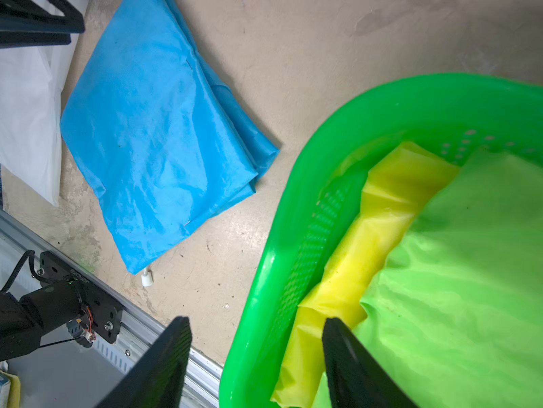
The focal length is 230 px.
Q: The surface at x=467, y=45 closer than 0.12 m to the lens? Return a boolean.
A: False
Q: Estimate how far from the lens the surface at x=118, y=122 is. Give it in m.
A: 0.25 m.
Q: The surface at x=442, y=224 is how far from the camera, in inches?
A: 5 in.
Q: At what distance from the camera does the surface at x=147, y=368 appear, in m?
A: 0.06 m.
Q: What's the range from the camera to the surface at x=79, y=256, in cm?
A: 36 cm.
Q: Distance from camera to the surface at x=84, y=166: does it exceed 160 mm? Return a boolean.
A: True
